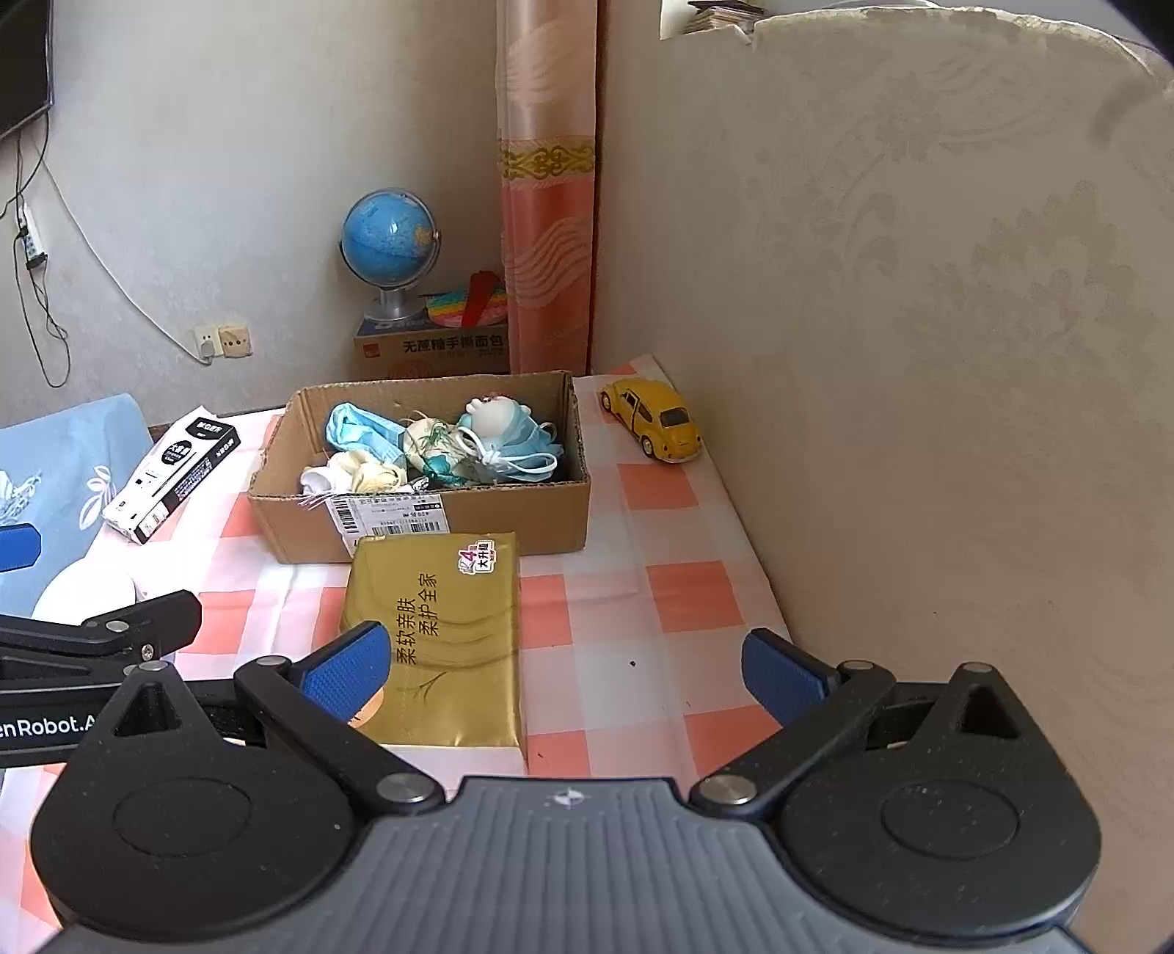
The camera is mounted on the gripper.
Query: Give your best guess for how wide the yellow toy car is.
a) 0.027 m b) 0.054 m c) 0.013 m
Result: b) 0.054 m
Query: If you measured from the camera, would the black-and-white pen box at (177, 467) or the cardboard box at (514, 514) be closer?
a) the black-and-white pen box b) the cardboard box
Result: b) the cardboard box
Query: Depth of the yellow toy car from the viewer?
a) 0.448 m b) 0.217 m
Result: a) 0.448 m
Query: what is distance of the gold tissue pack to the camera
a) 0.259 m b) 0.133 m c) 0.068 m
Result: a) 0.259 m
